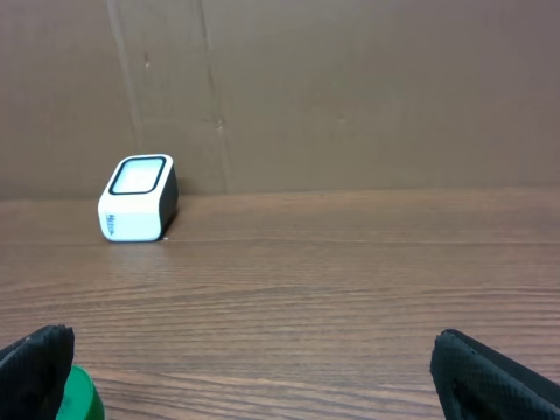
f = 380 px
**Distance of pixel (477,91) from the lens? Report lengths in centimetres.**
54.0 cm

**Distance of pixel (482,106) from the lens? Report lengths in centimetres.**
54.9 cm

**Distance of pixel (323,244) from the lens? Report lengths in centimetres.**
48.1 cm

**Distance of pixel (182,294) from the lens? Report lengths in centimetres.**
40.7 cm

**Distance of pixel (67,263) from the lens? Report lengths in centimetres.**
47.9 cm

**Distance of pixel (460,298) from the lens? Report lengths in centimetres.**
37.8 cm

**What's the depth of pixel (204,112) in this frame? Report lengths in centimetres.**
59.4 cm

**If I drew a straight line from pixel (323,244) to pixel (67,263), how long would it be? Report lengths in centimetres.**
33.6 cm

